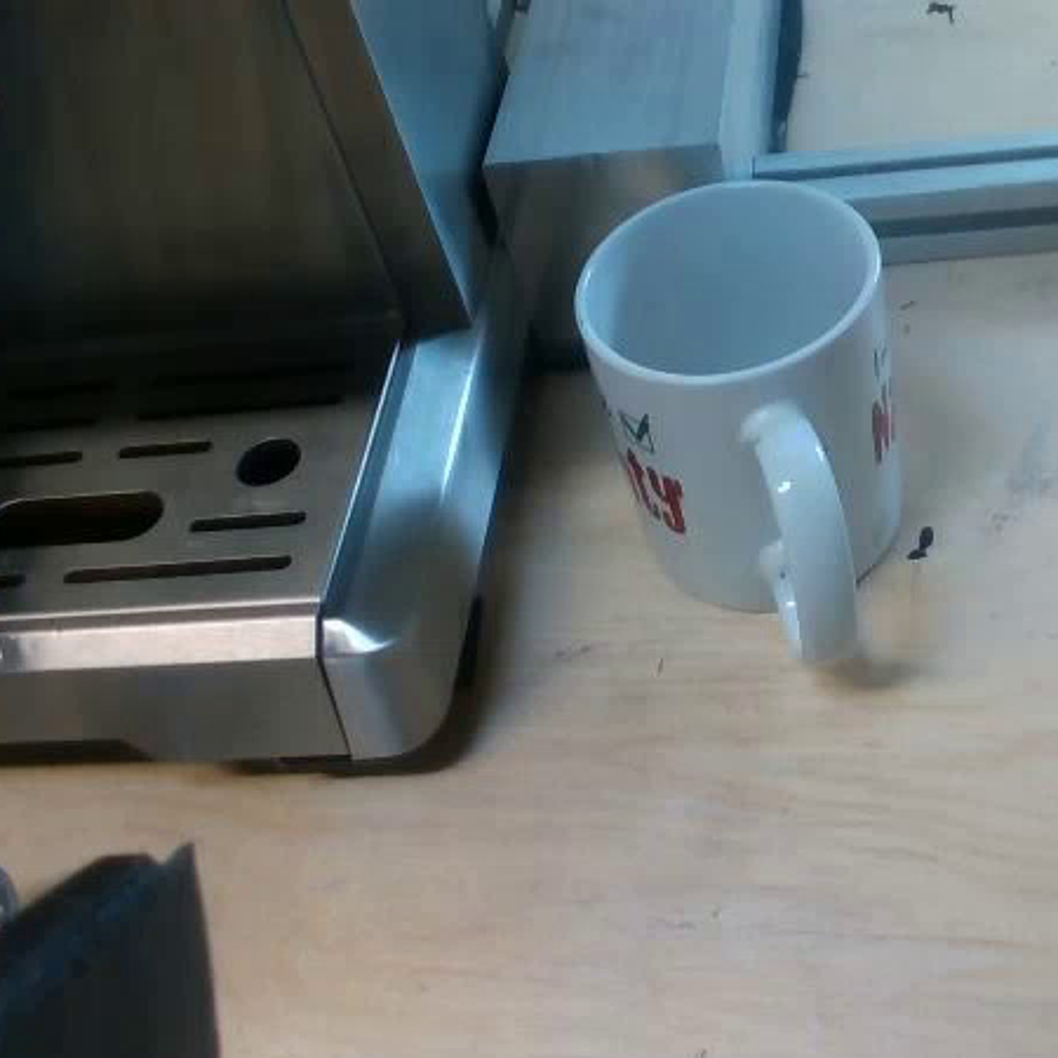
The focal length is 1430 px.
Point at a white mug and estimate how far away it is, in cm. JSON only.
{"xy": [741, 389], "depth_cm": 35.0}
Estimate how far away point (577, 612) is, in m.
0.436
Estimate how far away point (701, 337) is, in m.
0.425
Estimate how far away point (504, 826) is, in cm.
39.1
